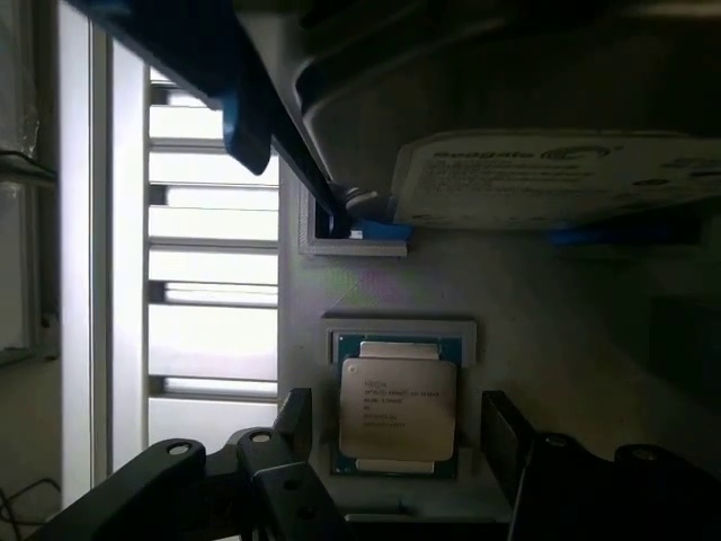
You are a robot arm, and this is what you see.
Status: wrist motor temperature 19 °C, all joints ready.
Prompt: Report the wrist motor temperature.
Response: 19 °C

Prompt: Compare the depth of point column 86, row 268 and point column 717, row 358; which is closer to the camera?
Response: That would be point column 717, row 358.

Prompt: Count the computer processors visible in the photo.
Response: One processor

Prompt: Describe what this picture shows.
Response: A robot gripper's black fingers are positioned on either side of a computer processor sitting in a grey holder, with a Seagate hard drive in a blue frame above it and bright white slats to the left.

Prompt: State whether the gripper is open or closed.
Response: The gripper is open.

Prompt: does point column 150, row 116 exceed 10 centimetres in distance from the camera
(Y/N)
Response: Y

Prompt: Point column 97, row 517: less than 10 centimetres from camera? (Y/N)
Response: Y

